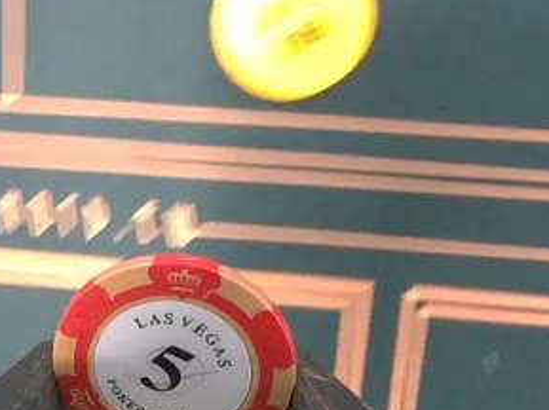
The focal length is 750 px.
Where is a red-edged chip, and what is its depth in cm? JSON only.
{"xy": [173, 352], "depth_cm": 12.1}
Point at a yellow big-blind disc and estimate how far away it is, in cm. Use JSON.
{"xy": [295, 10], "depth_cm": 23.9}
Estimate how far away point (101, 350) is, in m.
0.123
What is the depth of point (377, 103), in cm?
24.8
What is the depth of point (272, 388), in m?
0.123
